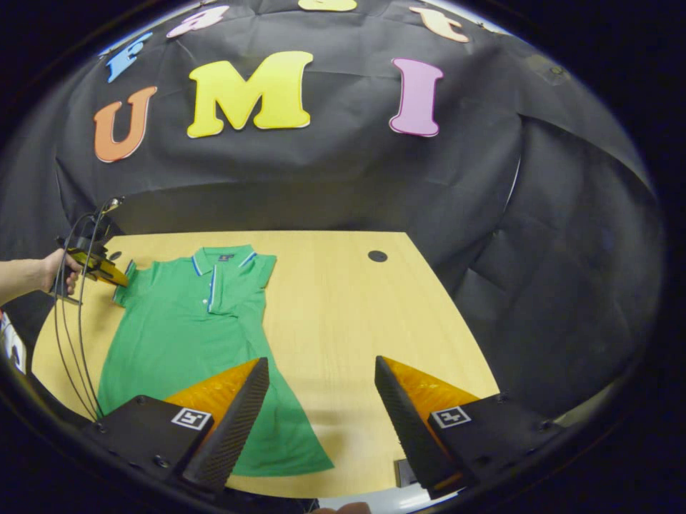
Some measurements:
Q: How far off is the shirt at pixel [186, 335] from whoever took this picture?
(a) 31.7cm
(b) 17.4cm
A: a
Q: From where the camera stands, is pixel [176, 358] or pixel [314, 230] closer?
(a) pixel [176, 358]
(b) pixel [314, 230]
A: a
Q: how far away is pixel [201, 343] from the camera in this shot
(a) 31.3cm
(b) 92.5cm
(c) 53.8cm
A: a
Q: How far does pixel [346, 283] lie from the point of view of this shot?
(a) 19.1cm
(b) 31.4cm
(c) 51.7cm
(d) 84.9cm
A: c
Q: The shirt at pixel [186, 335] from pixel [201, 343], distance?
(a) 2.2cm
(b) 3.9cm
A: b
